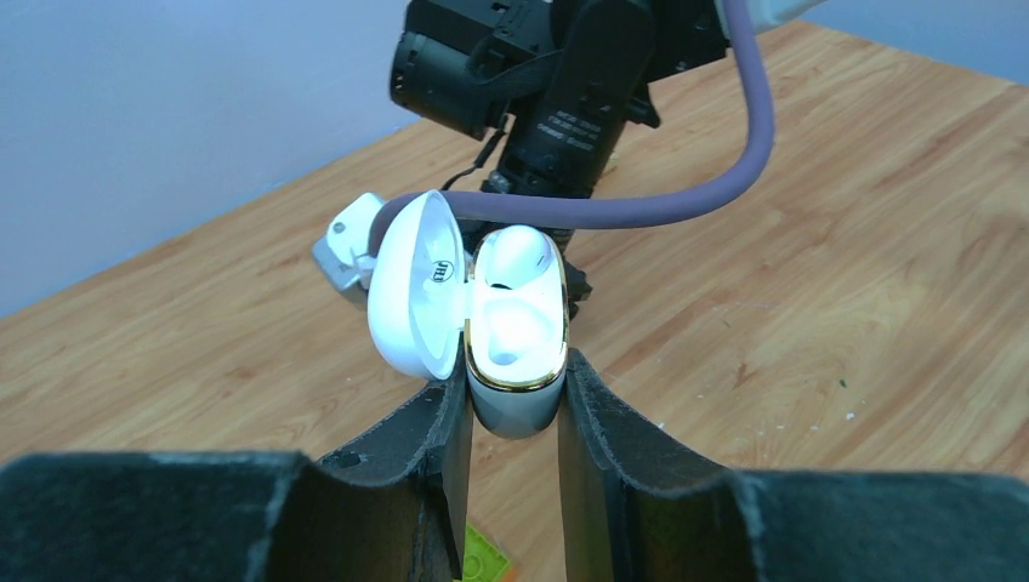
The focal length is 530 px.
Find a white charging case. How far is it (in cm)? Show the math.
Pixel: (441, 296)
Edges: (374, 276), (567, 352)
Apparent span = √((567 − 374)² + (352 − 276)²) = 207 px
Real span ≈ 4.3 cm
Distance from the camera = focal length × real span ÷ apparent span = 530 × 4.3 ÷ 207 = 11.0 cm
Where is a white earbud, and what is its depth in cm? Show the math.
Pixel: (523, 251)
Edges: (491, 251), (549, 265)
Apparent span = √((549 − 491)² + (265 − 251)²) = 60 px
Real span ≈ 1.4 cm
Distance from the camera = focal length × real span ÷ apparent span = 530 × 1.4 ÷ 60 = 12.4 cm
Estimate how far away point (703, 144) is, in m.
0.562
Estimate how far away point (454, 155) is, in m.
0.608
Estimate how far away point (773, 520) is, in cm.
3.3
